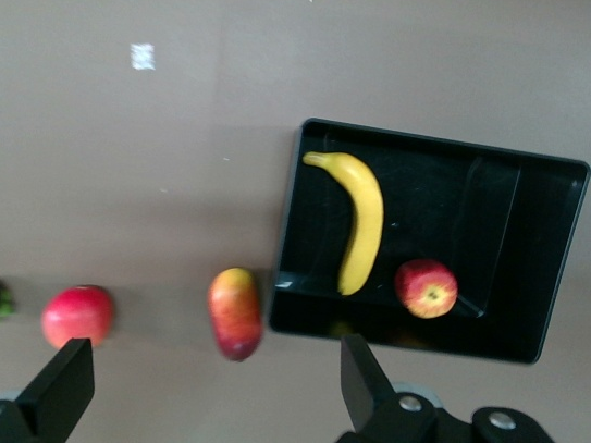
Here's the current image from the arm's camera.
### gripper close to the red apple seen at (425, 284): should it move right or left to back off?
Left

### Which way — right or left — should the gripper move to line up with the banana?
Right

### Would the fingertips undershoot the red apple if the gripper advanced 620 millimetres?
No

